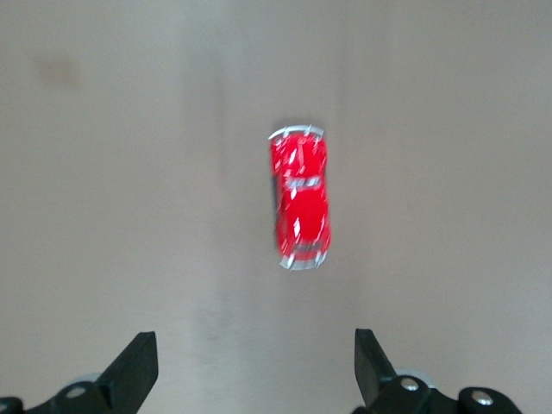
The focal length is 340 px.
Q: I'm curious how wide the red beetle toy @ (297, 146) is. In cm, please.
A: About 4.2cm
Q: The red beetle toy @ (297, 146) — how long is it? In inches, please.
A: About 4.9in
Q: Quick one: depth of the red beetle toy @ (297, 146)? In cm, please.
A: About 26.7cm
